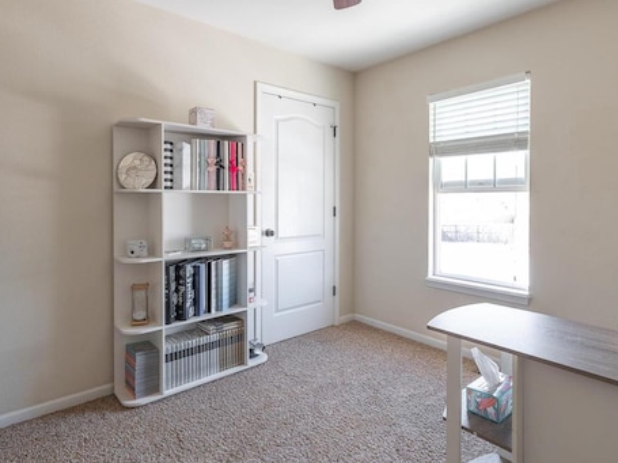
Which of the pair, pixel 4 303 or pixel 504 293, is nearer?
pixel 4 303

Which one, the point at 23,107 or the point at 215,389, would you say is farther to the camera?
the point at 215,389

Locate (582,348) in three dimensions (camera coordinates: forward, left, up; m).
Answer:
(1.24, -0.87, -0.37)

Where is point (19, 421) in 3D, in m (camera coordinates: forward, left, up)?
(2.05, 1.61, -1.05)

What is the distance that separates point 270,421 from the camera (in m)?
2.10

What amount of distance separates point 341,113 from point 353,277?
1661mm

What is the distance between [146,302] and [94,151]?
1006mm

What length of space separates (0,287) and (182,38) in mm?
1934

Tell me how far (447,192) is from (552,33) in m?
1.26

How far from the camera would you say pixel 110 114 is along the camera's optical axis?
2.28 meters

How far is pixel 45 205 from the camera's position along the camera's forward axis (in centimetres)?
208

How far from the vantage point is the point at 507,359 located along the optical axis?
168 cm

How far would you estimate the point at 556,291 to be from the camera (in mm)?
2524

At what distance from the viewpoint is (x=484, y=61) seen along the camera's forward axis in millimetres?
2760

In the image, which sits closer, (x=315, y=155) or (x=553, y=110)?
(x=553, y=110)

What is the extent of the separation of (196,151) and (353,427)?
6.26 ft

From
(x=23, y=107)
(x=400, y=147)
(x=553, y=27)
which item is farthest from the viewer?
(x=400, y=147)

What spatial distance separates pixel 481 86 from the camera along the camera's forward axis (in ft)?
9.08

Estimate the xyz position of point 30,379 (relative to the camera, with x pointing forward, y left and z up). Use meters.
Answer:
(2.09, 1.58, -0.84)

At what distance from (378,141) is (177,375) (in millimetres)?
2588

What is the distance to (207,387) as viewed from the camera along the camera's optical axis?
96.6 inches

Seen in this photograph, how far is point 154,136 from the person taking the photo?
7.64 feet

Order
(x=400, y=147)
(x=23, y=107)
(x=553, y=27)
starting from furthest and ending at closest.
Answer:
(x=400, y=147), (x=553, y=27), (x=23, y=107)
